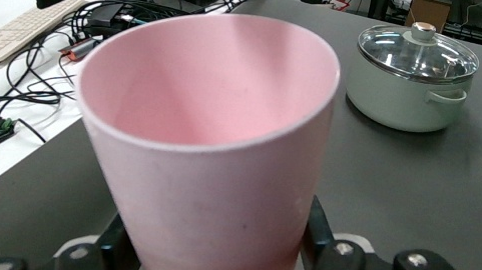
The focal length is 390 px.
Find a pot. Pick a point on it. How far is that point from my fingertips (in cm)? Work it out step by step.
Where the fingertips would meet: pixel (224, 229), depth: about 16.4 cm
Pot: pixel (410, 80), depth: about 71.1 cm
Forward = object depth - fingertip depth = 71.1 - 16.4 = 54.7 cm
Right of the fingertips: about 30.7 cm
Down from the fingertips: about -6.7 cm
Distance = sqrt(forward^2 + right^2 + down^2) = sqrt(54.7^2 + 30.7^2 + (-6.7)^2) = 63.1 cm
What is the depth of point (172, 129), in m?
0.15
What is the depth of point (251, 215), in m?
0.09
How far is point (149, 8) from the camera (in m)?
1.06
